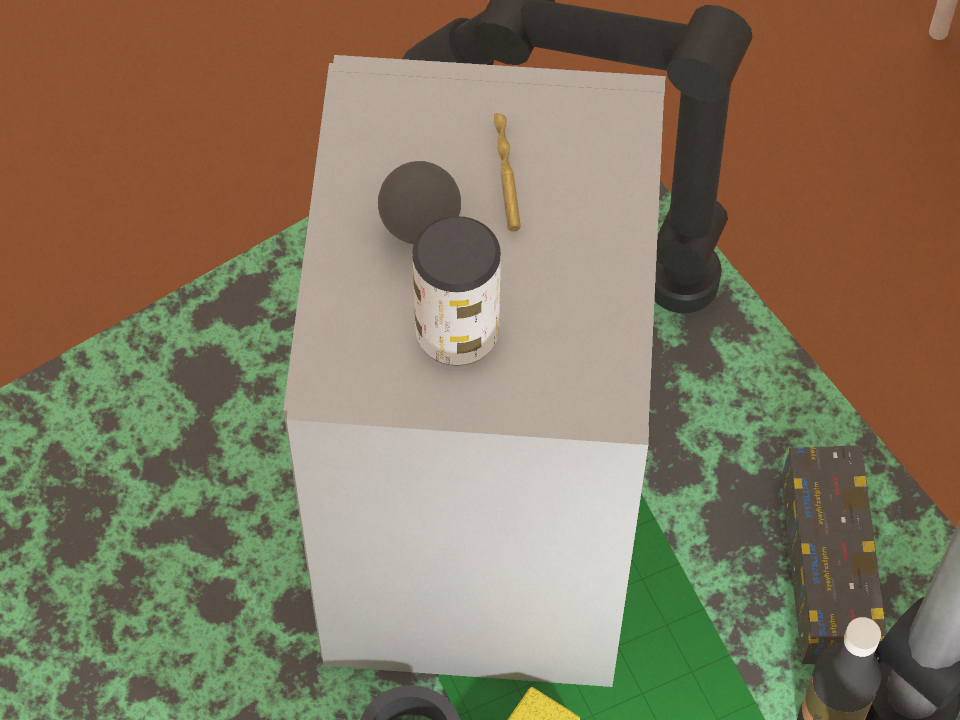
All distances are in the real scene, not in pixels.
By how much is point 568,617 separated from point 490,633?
0.286 ft

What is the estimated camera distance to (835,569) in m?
2.232

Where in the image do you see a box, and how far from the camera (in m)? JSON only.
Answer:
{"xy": [830, 545], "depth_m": 2.244}

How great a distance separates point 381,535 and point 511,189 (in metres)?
0.319

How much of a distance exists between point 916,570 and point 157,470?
0.768 m

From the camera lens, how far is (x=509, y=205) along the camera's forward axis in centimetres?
188.4

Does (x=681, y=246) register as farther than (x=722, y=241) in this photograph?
No

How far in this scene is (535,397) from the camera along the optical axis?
1.811 metres

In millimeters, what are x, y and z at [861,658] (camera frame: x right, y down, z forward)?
(335, 262, 2042)

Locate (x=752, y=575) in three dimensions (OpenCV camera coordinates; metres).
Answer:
(0.270, 0.214, 2.306)

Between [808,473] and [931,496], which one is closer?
[808,473]

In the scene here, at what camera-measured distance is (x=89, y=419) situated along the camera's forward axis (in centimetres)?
238.7

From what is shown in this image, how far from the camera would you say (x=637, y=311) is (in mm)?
1849

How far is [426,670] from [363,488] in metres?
0.401

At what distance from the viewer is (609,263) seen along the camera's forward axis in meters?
1.870

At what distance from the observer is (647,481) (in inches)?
92.71

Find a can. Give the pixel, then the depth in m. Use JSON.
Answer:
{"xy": [456, 290], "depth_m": 1.720}

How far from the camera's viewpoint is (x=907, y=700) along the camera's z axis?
7.107 ft

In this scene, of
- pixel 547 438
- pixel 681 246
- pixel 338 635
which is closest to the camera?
pixel 547 438
